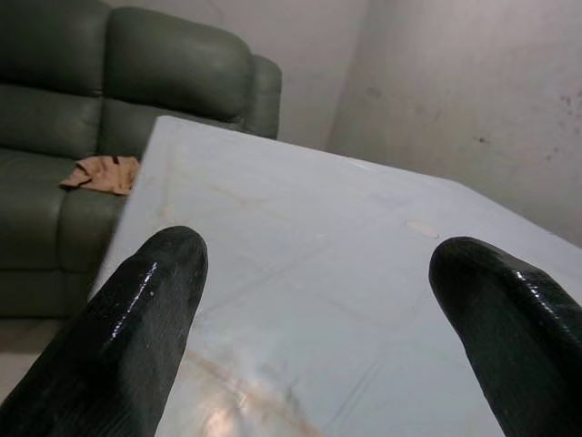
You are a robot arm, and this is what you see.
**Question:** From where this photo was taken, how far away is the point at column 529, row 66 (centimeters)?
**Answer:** I'd say 92.4 cm.

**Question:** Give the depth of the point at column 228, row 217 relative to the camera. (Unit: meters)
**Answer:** Its depth is about 0.397 m.

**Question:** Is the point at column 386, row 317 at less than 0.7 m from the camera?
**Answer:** Yes.

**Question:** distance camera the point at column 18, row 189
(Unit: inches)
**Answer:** 34.2 in, roughly.

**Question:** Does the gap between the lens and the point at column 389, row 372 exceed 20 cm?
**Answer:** Yes.

